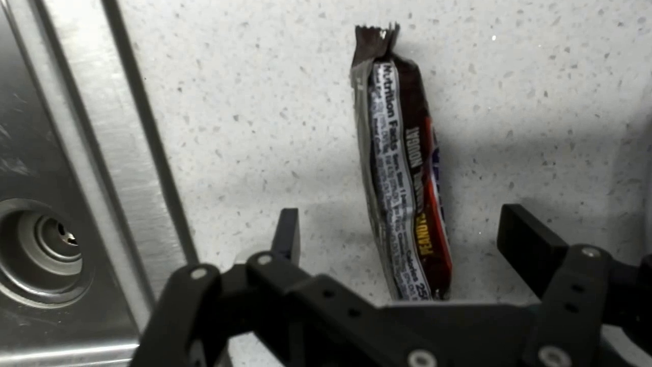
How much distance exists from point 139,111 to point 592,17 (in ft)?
0.65

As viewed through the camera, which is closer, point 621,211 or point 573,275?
point 573,275

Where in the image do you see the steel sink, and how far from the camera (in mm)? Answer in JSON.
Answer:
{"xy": [114, 127], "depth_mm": 173}

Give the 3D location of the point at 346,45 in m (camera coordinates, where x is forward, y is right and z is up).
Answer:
(0.157, 0.007, 0.056)

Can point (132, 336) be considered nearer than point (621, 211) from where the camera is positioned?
No

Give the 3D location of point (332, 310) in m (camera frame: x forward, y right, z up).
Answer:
(0.084, 0.001, -0.030)

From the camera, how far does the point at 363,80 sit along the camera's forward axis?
13.6cm

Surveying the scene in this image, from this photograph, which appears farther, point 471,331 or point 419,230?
point 419,230

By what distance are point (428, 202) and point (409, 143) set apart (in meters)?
0.03

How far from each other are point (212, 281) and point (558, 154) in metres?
0.15

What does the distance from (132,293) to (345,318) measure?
6.71 inches

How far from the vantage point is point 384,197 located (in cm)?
15.1

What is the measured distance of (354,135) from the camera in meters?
0.17

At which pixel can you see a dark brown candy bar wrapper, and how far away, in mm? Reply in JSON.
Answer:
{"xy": [408, 167], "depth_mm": 147}

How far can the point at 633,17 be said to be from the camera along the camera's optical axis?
0.15 meters

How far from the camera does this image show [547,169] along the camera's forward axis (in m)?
0.17

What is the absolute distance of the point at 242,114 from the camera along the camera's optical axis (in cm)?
16.8

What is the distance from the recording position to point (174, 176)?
0.589 ft

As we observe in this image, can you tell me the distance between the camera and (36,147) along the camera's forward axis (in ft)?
1.04
